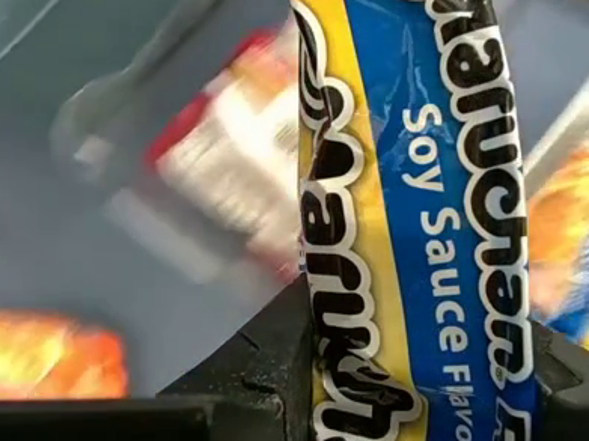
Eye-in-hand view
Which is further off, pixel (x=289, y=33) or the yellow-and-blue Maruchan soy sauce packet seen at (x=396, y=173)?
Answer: pixel (x=289, y=33)
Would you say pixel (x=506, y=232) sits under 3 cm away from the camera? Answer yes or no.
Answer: No
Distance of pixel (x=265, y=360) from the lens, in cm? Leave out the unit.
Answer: 6.8
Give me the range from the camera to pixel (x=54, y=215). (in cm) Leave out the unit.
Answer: 39.7
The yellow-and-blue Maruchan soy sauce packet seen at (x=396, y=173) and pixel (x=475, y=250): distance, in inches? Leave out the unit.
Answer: 0.6
